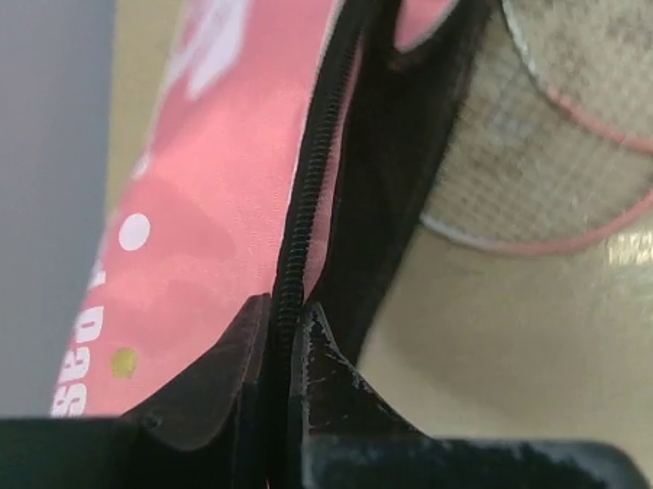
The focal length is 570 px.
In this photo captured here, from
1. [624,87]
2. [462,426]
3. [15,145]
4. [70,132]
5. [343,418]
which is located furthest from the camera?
[70,132]

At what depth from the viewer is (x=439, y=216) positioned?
36.2 cm

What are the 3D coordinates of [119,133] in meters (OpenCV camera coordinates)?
(-0.187, -0.100, 0.502)

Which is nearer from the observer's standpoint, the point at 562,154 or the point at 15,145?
the point at 562,154

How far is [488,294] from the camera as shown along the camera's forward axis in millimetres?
353

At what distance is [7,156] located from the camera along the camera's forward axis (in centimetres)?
44.9

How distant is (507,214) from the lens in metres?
0.345

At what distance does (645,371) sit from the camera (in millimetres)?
314

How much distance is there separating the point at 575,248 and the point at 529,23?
0.466ft

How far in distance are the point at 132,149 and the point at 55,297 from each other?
0.467 ft

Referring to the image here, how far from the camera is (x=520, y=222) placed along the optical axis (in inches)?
13.46

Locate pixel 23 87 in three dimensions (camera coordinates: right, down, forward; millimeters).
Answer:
(-255, -132, 462)

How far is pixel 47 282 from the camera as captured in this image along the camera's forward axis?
0.471 meters

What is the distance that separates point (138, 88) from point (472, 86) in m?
0.300

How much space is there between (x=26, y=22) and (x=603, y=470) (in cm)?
55.0

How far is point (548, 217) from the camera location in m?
0.336

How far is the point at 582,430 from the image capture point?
325 millimetres

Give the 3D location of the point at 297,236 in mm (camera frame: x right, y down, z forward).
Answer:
(-7, -2, 126)

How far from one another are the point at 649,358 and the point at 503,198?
0.388 ft

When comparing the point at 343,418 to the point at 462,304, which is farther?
the point at 462,304

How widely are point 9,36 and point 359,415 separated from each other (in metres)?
0.501

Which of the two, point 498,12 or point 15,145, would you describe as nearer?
point 498,12

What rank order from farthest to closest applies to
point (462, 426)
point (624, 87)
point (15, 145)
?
point (15, 145), point (462, 426), point (624, 87)
